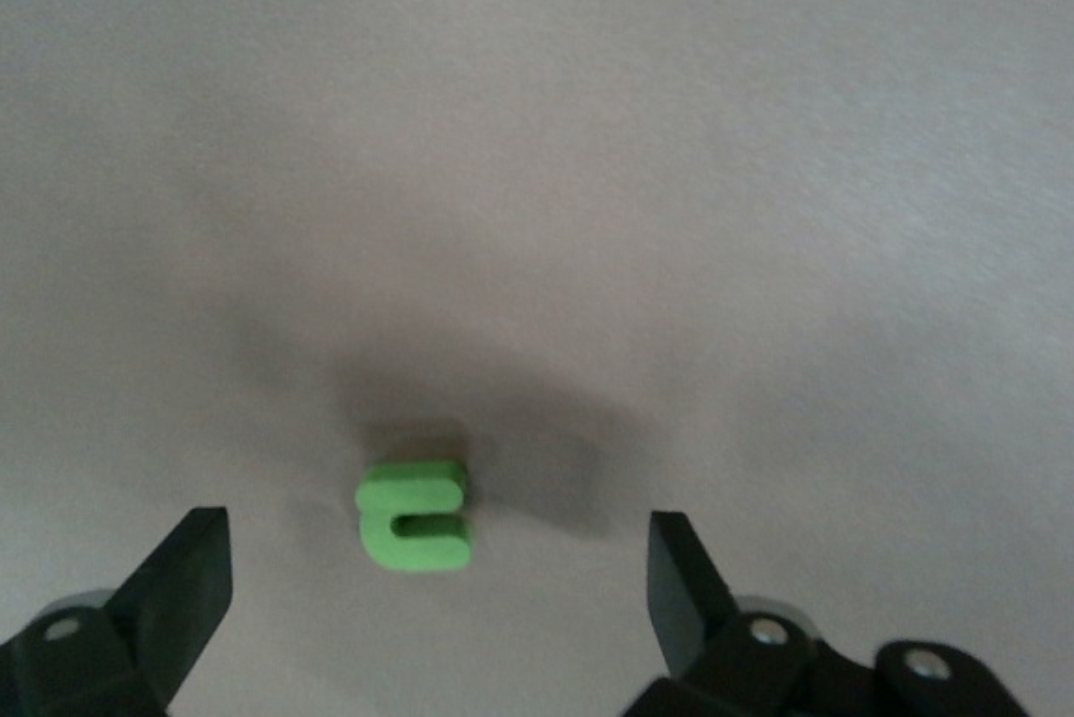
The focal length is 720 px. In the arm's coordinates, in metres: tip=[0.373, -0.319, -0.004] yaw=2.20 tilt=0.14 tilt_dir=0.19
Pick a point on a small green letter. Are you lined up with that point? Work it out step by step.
Small green letter: at (414, 533)
Going straight down, the gripper lands at: (439, 552)
Gap right in the picture ≈ -0.006 m
Gap up in the picture ≈ 0.005 m
Picture right, in the arm's axes = (cos(yaw), sin(yaw)) = (cos(2.20), sin(2.20)) = (-0.589, 0.808)
Picture up, in the arm's axes = (-sin(yaw), cos(yaw)) = (-0.808, -0.589)
Move = gap right × picture right + gap up × picture up = -0.006 × (-0.589, 0.808) + 0.005 × (-0.808, -0.589) = (-0.001, -0.008) m
Goal = tip + move = (0.373, -0.319) + (-0.001, -0.008) = (0.372, -0.327) m
Distance to move = √((-0.001)² + (-0.008)²) = 0.008 m
Lined up (within 0.02 m)? 0.008 < 0.02, so yes
